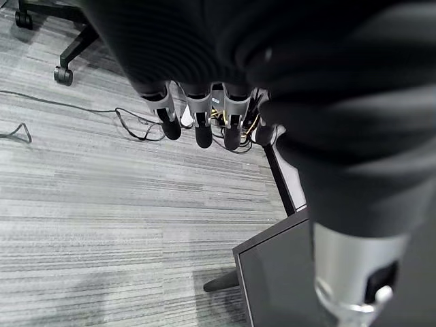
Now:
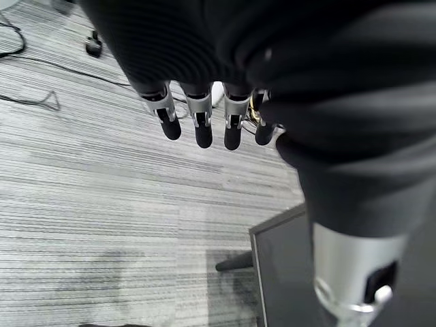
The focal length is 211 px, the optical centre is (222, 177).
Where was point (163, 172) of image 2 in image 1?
[144, 196]
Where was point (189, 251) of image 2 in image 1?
[175, 274]
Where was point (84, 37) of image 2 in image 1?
[51, 66]
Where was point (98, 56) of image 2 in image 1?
[68, 84]
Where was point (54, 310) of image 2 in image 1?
out of view
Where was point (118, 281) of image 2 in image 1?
[104, 315]
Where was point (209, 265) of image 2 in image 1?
[197, 286]
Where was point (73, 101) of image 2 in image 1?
[45, 131]
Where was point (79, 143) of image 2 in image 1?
[53, 173]
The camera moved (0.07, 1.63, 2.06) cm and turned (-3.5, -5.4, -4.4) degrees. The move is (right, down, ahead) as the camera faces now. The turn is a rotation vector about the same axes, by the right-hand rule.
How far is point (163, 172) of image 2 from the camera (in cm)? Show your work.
Match in image 1: (144, 196)
Lens distortion: small
Corrected for the turn = (144, 196) rotated by (3.5, 5.4, 4.4) degrees = (165, 178)
Parallax in y = 178 - 172 = 6 px, too small to triangulate
Depth by eye ≈ 66.7 cm
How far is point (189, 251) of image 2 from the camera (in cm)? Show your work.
Match in image 1: (175, 274)
Lens distortion: small
Corrected for the turn = (175, 274) rotated by (3.5, 5.4, 4.4) degrees = (190, 254)
Parallax in y = 254 - 251 = 3 px, too small to triangulate
Depth by eye ≈ 58.3 cm
